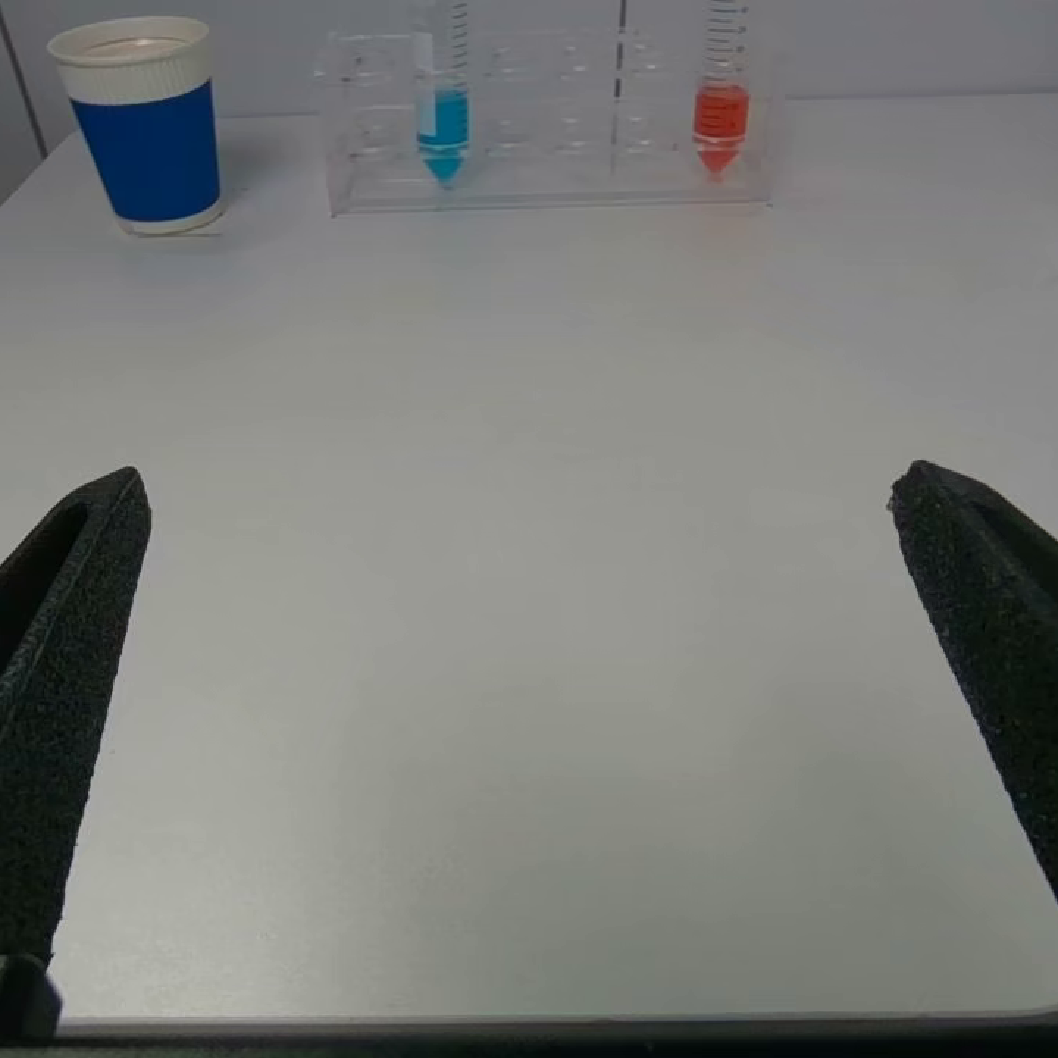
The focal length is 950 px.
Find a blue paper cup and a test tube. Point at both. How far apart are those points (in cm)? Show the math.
Blue paper cup: at (131, 60), depth ≈ 44.9 cm
Test tube: at (725, 100), depth ≈ 49.5 cm
Difference in the image plane ≈ 29.6 cm
Depth difference = 49.5 − 44.9 = 4.6 cm
Distance = √(difference in the image plane² + depth difference²) = √(29.6² + 4.6²) = 30.0 cm
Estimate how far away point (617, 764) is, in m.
0.256
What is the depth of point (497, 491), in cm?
34.2
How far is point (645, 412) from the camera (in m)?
0.377
